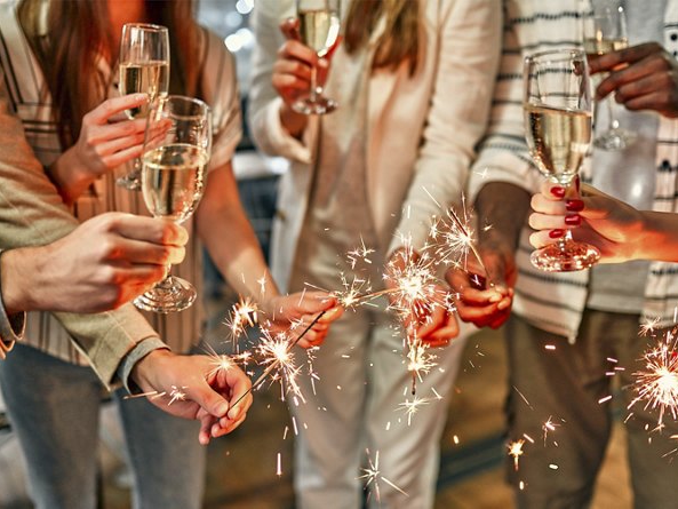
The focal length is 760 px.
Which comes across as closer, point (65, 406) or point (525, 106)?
point (525, 106)

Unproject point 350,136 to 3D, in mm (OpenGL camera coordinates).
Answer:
(22, 224, -1449)

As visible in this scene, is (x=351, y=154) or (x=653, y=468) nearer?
(x=653, y=468)

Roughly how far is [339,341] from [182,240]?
660mm

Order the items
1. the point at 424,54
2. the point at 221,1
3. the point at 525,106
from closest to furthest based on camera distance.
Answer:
the point at 525,106 < the point at 424,54 < the point at 221,1

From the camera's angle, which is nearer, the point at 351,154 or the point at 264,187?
the point at 351,154

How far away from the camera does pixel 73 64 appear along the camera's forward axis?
1076 mm

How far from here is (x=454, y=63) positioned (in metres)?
1.36

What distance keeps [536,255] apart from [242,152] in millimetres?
1924

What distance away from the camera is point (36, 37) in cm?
108

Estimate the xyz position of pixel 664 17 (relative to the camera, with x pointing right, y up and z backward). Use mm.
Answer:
(450, 327, -1048)

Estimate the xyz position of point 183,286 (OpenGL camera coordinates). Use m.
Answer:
(-0.21, -0.04, -1.02)

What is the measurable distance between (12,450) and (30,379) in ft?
1.95

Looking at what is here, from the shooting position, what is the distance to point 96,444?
4.18ft

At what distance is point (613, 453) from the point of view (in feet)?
3.85

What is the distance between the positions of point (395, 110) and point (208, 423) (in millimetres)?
785

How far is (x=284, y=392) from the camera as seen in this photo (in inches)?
38.5

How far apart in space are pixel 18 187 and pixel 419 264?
0.53 meters

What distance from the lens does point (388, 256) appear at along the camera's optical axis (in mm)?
1157

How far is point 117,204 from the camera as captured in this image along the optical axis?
113 centimetres

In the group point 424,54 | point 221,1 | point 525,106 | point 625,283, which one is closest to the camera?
point 525,106

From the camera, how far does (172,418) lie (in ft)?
4.11

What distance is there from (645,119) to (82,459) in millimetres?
1010
